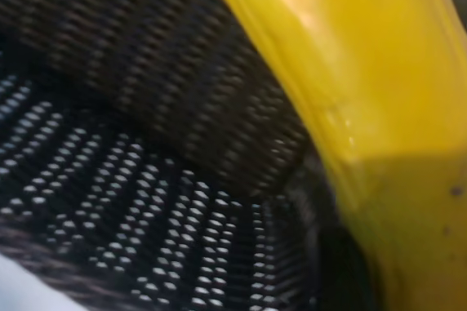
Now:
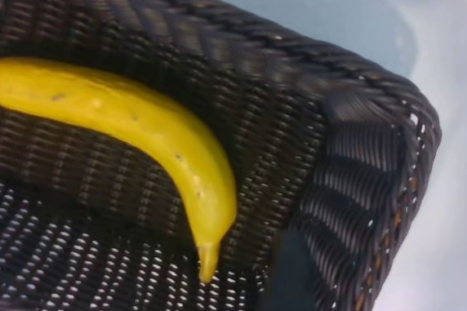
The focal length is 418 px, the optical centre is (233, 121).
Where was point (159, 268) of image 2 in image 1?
[133, 165]
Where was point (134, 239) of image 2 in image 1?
[109, 123]
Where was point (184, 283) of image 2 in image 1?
[159, 191]
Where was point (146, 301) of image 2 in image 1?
[104, 200]
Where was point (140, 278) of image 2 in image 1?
[104, 171]
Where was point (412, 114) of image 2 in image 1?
out of view
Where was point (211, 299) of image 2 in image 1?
[191, 219]
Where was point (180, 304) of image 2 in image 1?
[149, 214]
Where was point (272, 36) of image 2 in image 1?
out of view
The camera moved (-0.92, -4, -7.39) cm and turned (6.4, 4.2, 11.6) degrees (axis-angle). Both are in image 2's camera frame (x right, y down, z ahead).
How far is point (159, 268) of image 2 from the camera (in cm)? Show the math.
In image 1: (133, 165)
Lens distortion: small
With the camera's turn undone = (133, 165) rotated by (-6.4, -4.2, -11.6) degrees = (114, 237)
Shift in x = 114 - 159 = -45 px
Pixels from centre = 114 - 233 = -119 px
Depth = (focal length * move right - pixels from centre * move ahead) / shift = (418 * (-0.92) - (-119) * (-7.39)) / (-45) = (-384.56 - 879.41) / (-45) = -1263.97 / (-45) = 28.1 cm
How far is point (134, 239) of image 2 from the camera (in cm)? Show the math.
In image 1: (109, 123)
Lens distortion: small
With the camera's turn undone = (109, 123) rotated by (-6.4, -4.2, -11.6) degrees = (81, 199)
Shift in x = 81 - 134 = -53 px
Pixels from centre = 81 - 233 = -152 px
Depth = (focal length * move right - pixels from centre * move ahead) / shift = (418 * (-0.92) - (-152) * (-7.39)) / (-53) = (-384.56 - 1123.28) / (-53) = -1507.84 / (-53) = 28.4 cm
